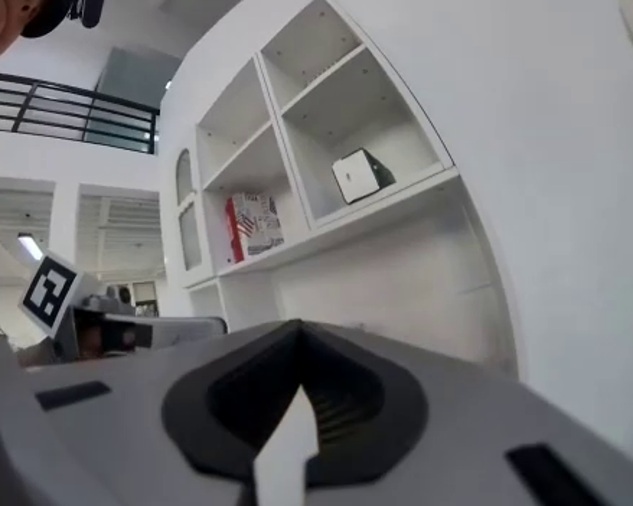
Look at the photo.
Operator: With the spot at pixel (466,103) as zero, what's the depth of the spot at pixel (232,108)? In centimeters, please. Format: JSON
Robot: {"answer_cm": 33.8}
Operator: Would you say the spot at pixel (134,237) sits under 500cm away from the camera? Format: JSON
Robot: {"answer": true}
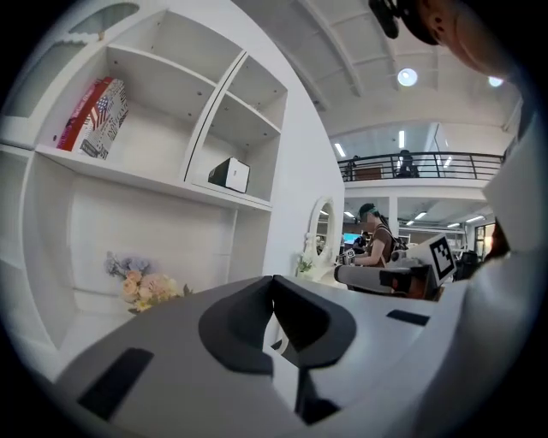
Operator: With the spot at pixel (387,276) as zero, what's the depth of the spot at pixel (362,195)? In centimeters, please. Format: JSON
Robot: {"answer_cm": 342.4}
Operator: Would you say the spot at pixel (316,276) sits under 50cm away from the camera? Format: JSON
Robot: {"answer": false}
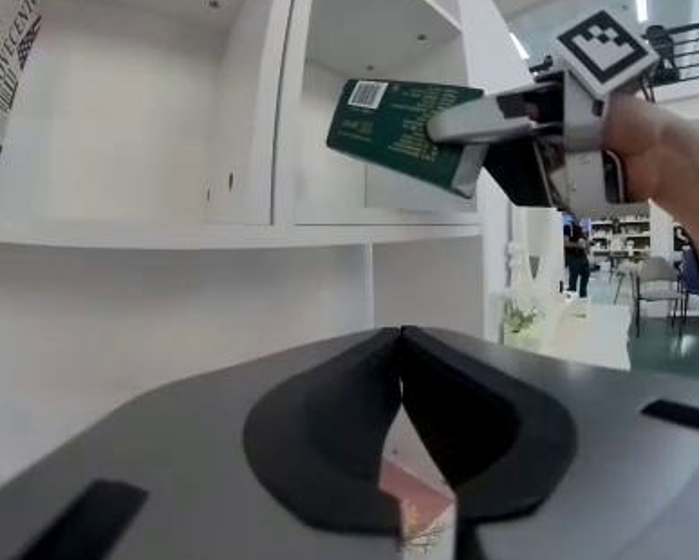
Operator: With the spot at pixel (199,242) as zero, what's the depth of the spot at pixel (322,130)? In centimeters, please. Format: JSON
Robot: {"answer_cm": 28.7}
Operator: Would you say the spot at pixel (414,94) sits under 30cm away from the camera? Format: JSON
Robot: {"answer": true}
